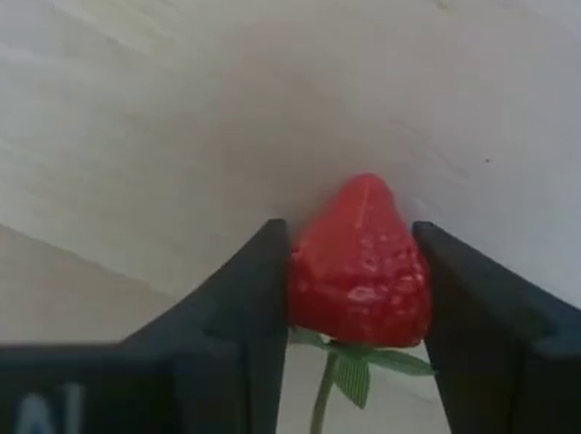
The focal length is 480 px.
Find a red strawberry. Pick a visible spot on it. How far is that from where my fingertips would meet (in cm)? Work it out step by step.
Where the fingertips would meet: at (362, 250), depth ≈ 10.9 cm
Red strawberry: at (359, 273), depth ≈ 8.2 cm
Forward = object depth - fingertip depth = 8.2 - 10.9 = -2.7 cm
Right of the fingertips ≈ -0.3 cm
Down from the fingertips ≈ 0.0 cm
Total distance = √(forward² + right² + down²) = √((-2.7)² + (-0.3)² + 0.0²) = 2.7 cm
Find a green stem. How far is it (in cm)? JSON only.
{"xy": [325, 391], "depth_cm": 11.2}
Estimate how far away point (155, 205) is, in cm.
10.4
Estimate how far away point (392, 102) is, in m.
0.105
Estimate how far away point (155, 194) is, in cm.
10.3
